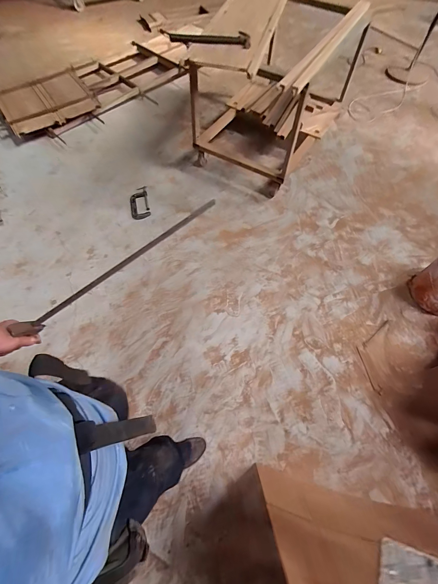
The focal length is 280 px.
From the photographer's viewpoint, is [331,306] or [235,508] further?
[331,306]

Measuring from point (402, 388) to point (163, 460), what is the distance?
3.985 ft

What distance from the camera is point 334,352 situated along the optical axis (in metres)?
1.420

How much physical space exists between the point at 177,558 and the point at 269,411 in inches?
24.86

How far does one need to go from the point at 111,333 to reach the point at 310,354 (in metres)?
1.023

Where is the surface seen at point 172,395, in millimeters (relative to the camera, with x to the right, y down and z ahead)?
(-220, 483, 1292)

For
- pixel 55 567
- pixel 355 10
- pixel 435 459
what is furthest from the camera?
pixel 355 10

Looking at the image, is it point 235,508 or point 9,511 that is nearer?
point 9,511

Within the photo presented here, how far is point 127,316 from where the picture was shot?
1.444 meters

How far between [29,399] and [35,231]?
1.609m

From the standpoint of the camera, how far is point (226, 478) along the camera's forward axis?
3.745 feet

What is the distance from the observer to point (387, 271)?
1.682m

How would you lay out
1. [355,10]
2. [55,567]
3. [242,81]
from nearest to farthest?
[55,567] < [355,10] < [242,81]

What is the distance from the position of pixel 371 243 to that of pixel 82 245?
1.797 metres

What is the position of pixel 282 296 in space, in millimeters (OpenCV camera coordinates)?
(364, 23, 1576)

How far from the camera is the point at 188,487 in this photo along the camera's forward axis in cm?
112.1

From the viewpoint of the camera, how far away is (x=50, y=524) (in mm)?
244

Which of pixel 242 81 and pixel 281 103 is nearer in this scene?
pixel 281 103

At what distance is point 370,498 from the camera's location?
1.115 metres

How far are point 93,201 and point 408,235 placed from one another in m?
2.048

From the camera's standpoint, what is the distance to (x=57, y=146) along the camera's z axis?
74.28 inches

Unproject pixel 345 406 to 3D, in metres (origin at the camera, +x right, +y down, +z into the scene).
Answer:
(0.592, 0.537, 1.292)

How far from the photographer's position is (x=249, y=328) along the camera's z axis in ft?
4.861
